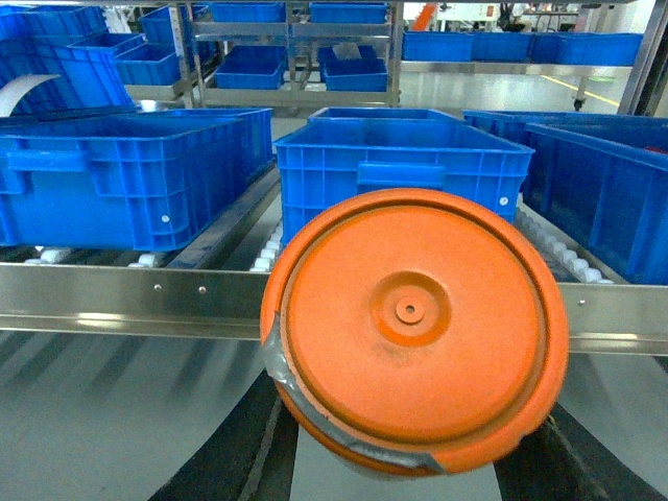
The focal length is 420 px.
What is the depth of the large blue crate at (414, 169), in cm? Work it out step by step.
True size ≈ 30.8 cm
Endpoints: (282, 182), (530, 159)
Size in pixels = √((530 − 282)² + (182 − 159)²) = 249 px
Distance from the camera = focal length × true size ÷ size in pixels = 420 × 30.8 ÷ 249 = 52.0 cm
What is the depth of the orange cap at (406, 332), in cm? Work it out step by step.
True size ≈ 4.9 cm
Endpoints: (261, 332), (567, 332)
Size in pixels = 567 − 261 = 306 px
Distance from the camera = focal length × true size ÷ size in pixels = 420 × 4.9 ÷ 306 = 6.7 cm
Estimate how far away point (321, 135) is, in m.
0.908
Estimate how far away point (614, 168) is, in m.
0.578
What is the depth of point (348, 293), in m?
0.068
